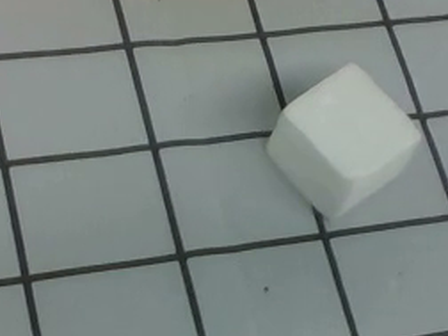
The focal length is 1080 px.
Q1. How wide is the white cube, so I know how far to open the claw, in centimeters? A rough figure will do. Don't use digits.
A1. four centimetres

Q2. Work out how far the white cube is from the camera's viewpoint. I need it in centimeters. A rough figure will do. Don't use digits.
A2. thirty-six centimetres

